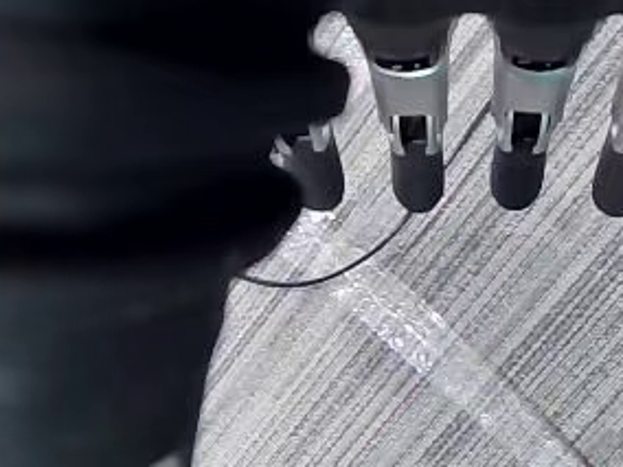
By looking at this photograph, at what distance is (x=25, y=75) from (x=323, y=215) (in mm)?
648

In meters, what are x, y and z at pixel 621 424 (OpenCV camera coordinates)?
(0.270, 0.165, 0.532)

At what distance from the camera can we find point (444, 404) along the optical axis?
1.997 ft

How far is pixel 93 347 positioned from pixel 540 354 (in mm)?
572

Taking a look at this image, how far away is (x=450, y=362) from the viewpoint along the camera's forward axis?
613mm

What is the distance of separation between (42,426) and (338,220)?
63.1 cm

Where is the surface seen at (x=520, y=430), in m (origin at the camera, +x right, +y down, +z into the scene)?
(0.191, 0.180, 0.572)

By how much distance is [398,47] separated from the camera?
12.6 cm

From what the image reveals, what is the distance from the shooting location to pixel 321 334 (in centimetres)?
68.0

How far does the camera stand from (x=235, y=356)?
2.380 feet

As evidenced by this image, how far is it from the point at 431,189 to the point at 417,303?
459 millimetres

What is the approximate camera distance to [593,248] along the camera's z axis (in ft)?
1.867

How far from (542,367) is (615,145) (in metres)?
0.468

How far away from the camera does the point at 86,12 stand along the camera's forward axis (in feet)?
0.161

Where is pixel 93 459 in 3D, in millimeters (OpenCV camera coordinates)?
(-20, 21, 62)

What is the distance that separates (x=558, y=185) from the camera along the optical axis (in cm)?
59.4

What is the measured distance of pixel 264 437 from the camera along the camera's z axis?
69.4cm

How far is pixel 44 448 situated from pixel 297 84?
3.9 centimetres
